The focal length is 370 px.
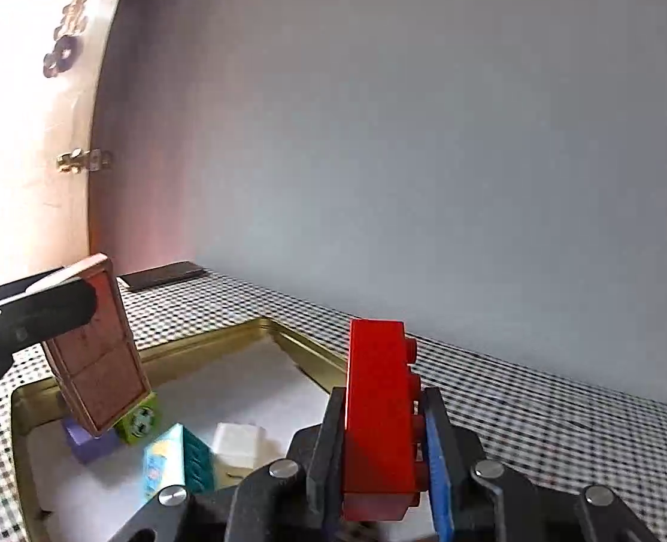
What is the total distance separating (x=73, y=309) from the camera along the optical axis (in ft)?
0.362

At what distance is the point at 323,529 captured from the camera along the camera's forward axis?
0.199 feet

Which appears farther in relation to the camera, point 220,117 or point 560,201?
point 220,117

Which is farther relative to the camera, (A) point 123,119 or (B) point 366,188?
(A) point 123,119

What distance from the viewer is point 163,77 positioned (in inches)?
28.30

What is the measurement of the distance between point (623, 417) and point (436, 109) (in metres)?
0.471

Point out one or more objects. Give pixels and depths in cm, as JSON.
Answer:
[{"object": "white block", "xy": [237, 441], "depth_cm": 23.4}, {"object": "checked cloth", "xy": [617, 459], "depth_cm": 24.6}, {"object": "teal carton", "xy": [173, 459], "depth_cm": 18.5}, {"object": "case", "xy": [100, 358], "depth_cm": 13.5}, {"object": "red toy brick", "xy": [378, 412], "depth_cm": 9.7}, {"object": "green football cube", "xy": [138, 418], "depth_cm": 23.7}]

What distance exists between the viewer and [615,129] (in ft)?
1.091

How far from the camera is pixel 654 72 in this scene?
0.283m

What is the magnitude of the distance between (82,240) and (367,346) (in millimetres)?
951

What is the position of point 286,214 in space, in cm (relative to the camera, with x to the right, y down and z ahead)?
(-7.8, -9.3, 59.9)

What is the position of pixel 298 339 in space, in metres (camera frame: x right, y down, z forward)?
(-0.035, 0.068, 0.359)

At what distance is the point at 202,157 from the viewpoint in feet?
2.236

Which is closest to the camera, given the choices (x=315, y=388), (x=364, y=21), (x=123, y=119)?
(x=315, y=388)

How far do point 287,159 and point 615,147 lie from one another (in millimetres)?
484

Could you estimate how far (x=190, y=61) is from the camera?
67.1cm

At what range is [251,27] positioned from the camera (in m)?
0.581

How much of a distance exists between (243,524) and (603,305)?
0.484 meters
